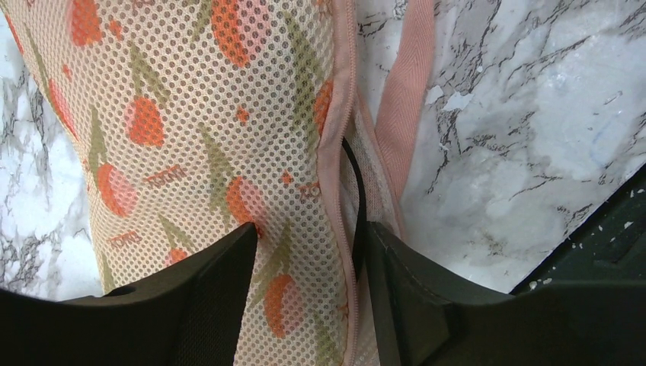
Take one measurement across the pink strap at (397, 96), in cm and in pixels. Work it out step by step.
Real span: about 1.7 cm
Endpoints: (383, 93), (421, 101)
Span in pixels = sqrt((421 - 383)^2 + (101 - 93)^2) = 39 px
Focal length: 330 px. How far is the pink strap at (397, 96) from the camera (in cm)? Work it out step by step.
Distance = focal length * real span / span in pixels = 330 * 1.7 / 39 = 14.4 cm
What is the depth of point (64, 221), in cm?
25.4
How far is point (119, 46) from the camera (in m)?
0.12
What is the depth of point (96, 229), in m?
0.18
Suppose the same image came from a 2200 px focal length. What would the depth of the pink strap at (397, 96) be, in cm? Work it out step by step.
Distance = focal length * real span / span in pixels = 2200 * 1.7 / 39 = 95.9 cm
